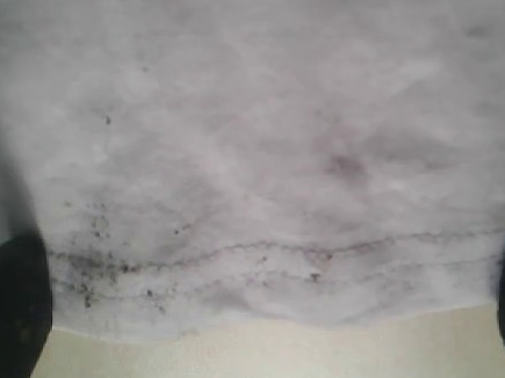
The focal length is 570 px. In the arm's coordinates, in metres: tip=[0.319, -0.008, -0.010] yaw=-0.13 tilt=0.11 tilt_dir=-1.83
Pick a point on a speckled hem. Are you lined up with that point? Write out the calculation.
Speckled hem: at (276, 259)
Going straight down, the gripper lands at: (281, 271)
Error right in the picture ~ -0.001 m
Error up in the picture ~ 0.003 m
Picture right, in the arm's axes = (cos(yaw), sin(yaw)) = (cos(-0.13), sin(-0.13)) = (0.992, -0.130)
Picture up, in the arm's axes = (-sin(yaw), cos(yaw)) = (0.130, 0.992)
Move = error right * picture right + error up * picture up = -0.001 * (0.992, -0.130) + 0.003 * (0.130, 0.992) = (-0.001, 0.003) m
New position = tip + move = (0.319, -0.008) + (-0.001, 0.003) = (0.318, -0.005) m
Distance to move = sqrt((-0.001)**2 + 0.003**2) = 0.003 m
Lined up (within 0.02 m)? 0.003 < 0.02, so yes
